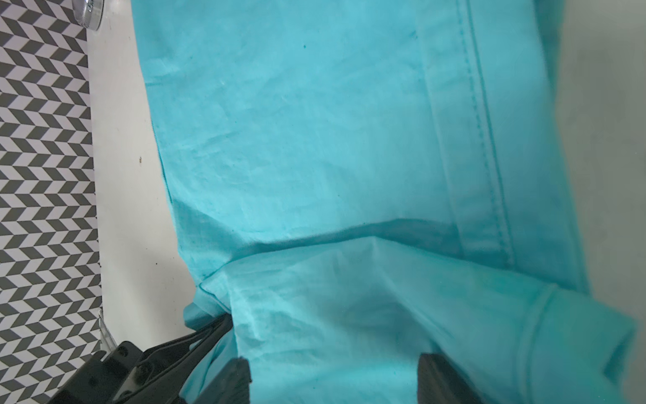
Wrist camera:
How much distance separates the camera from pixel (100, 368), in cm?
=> 17.0 cm.
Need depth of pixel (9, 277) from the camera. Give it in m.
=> 0.499 m.
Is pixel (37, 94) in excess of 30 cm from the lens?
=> Yes.
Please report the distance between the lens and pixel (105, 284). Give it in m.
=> 0.534 m.
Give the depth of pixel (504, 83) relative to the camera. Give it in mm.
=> 86 mm.
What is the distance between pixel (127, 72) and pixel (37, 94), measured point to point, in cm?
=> 30.2 cm.
